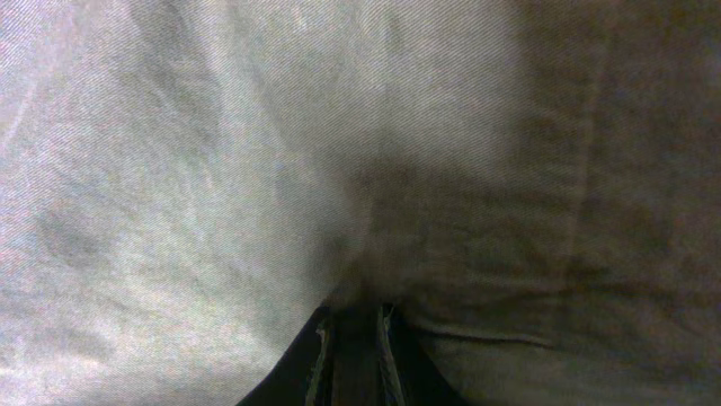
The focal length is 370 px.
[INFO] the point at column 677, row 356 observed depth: 0.086 m
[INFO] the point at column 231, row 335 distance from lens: 0.107 m
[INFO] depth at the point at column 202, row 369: 0.110 m
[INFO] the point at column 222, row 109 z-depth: 0.103 m
